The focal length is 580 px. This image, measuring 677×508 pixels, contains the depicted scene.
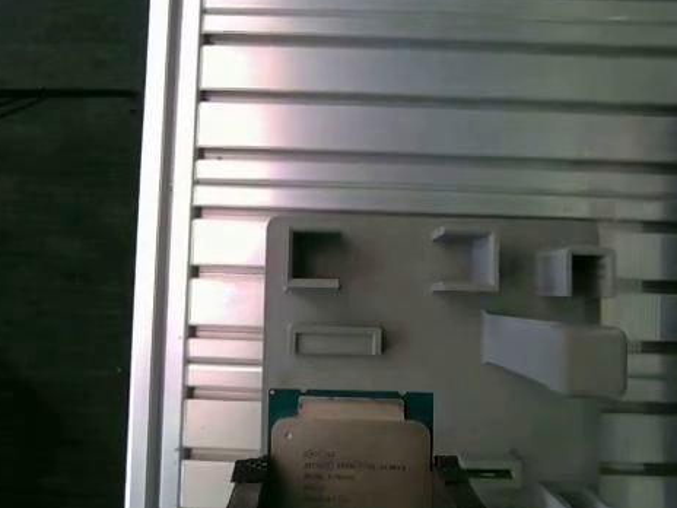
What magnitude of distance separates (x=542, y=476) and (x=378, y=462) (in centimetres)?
26.7

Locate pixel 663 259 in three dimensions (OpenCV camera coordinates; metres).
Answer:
(0.215, 0.003, 0.391)

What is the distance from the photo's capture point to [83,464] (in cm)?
118.1

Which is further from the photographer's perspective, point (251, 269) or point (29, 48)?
point (29, 48)

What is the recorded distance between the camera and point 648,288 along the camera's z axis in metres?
0.390

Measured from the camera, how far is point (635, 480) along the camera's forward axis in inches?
15.02

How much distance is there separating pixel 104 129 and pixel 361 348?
1076 mm

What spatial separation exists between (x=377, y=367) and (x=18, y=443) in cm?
111.5

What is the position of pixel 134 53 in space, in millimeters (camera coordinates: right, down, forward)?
(-449, -443, 1256)

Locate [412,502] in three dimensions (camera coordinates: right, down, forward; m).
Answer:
(0.019, 0.065, 0.152)

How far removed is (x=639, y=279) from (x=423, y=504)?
0.301 m

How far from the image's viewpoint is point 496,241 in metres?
0.342

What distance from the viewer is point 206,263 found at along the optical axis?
15.13 inches

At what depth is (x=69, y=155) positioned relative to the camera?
4.067 feet

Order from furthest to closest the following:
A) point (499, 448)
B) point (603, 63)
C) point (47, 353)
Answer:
point (47, 353), point (603, 63), point (499, 448)

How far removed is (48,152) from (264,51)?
103.2 cm

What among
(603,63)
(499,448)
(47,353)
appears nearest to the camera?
(499,448)

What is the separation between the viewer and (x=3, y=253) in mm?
1219

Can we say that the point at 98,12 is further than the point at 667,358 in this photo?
Yes

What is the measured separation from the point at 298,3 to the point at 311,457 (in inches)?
13.15

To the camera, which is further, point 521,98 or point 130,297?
point 130,297

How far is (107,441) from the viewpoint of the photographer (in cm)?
118.6

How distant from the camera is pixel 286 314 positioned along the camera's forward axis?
1.231ft
